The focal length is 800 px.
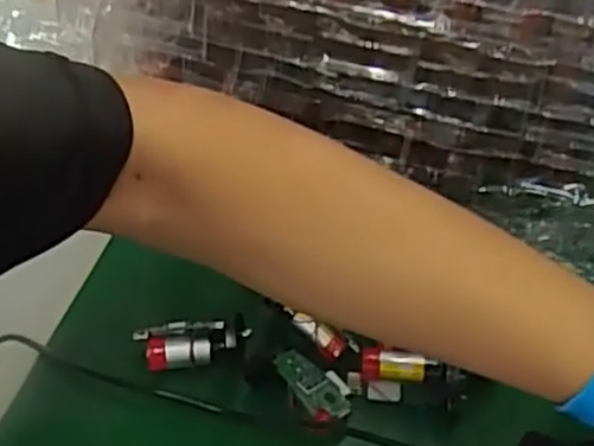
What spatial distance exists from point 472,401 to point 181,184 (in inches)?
7.09

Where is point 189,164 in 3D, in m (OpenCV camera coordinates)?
(-0.038, -0.020, 0.279)

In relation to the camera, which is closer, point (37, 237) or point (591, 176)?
point (37, 237)

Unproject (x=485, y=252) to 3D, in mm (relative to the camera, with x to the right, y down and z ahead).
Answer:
(64, 10, 273)

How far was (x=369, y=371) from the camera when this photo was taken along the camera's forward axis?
0.37 m

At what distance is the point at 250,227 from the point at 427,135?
0.512ft

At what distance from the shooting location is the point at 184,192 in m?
0.28

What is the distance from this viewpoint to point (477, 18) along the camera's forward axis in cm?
32.6

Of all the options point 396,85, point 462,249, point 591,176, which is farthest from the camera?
point 591,176

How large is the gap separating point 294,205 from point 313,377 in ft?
0.37

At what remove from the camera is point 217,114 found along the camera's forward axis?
296 mm

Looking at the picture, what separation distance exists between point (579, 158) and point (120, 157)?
9.15 inches

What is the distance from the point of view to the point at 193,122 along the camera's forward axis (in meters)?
0.29

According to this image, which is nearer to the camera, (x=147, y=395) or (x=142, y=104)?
(x=142, y=104)

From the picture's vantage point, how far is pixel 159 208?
0.931 ft

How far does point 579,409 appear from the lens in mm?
269

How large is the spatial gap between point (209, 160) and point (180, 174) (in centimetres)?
1.1

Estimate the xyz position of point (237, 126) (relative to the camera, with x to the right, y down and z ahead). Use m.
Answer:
(-0.022, -0.035, 0.293)

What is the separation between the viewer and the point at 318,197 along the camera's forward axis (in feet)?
0.90

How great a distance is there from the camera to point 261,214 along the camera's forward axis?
0.28 metres

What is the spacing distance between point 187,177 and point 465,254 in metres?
0.10

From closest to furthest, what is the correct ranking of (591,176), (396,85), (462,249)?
(462,249)
(396,85)
(591,176)

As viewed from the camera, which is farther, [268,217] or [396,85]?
[396,85]
